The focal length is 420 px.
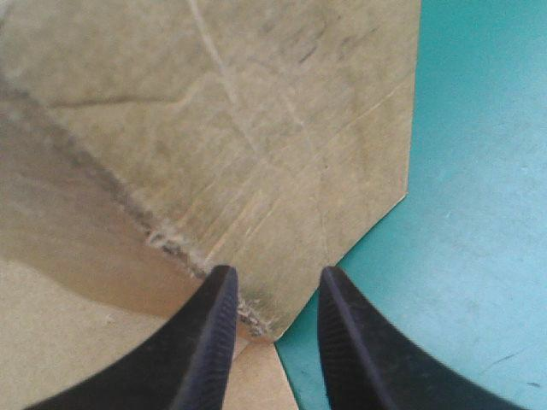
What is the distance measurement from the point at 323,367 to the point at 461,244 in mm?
121

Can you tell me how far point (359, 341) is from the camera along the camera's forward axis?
0.08 meters

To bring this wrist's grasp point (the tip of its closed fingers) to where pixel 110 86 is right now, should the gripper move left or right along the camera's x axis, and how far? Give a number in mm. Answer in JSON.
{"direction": "left", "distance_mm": 31}

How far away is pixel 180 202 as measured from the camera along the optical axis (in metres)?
0.10

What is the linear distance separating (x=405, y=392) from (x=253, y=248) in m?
0.08

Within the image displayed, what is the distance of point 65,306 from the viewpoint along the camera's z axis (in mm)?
253

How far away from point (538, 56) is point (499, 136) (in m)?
0.05

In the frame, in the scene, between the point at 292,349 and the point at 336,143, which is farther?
the point at 292,349

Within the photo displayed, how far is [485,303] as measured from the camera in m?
0.19

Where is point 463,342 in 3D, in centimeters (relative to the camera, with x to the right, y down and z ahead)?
(8.3, 6.8, 18.6)

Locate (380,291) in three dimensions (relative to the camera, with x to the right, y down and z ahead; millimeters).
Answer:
(52, 51, 204)

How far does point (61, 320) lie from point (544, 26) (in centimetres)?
32.3

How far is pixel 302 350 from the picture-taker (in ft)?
0.66

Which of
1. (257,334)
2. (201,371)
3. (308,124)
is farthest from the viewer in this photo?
(257,334)

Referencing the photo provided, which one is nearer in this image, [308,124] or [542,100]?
[308,124]

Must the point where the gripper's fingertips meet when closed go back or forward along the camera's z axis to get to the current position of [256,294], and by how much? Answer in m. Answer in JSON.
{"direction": "forward", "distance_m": 0.039}

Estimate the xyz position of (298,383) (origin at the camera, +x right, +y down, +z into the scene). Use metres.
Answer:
(0.012, 0.091, 0.194)

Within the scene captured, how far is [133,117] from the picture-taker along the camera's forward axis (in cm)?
8.5

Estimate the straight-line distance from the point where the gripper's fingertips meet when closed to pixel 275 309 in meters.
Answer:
0.06

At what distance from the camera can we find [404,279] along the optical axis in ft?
0.67

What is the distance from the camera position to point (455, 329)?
0.19 m

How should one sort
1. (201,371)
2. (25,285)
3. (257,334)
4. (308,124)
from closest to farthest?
(201,371), (308,124), (257,334), (25,285)

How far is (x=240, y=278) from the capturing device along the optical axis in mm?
145

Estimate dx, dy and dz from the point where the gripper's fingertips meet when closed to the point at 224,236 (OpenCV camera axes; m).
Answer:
(-0.016, -0.017, 0.003)

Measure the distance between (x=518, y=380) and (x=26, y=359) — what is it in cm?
25.4

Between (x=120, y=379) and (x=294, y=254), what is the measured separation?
0.10m

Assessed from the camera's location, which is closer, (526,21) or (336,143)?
(336,143)
